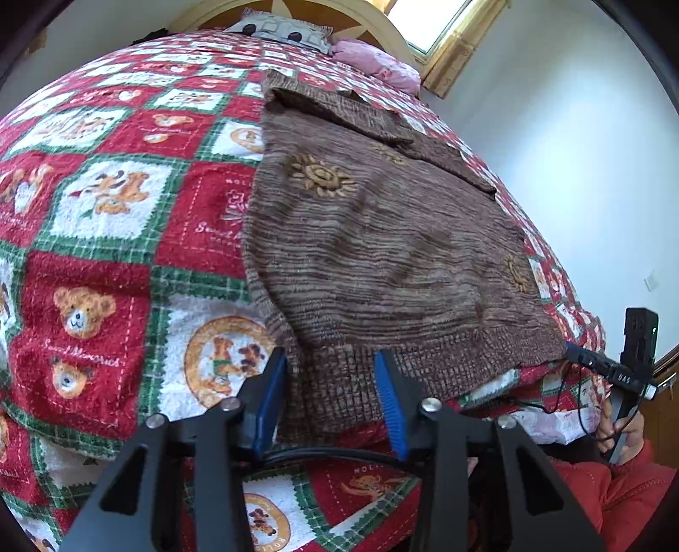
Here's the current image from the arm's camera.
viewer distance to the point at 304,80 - 0.396 metres
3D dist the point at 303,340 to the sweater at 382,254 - 0.085 metres
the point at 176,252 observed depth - 0.110 metres
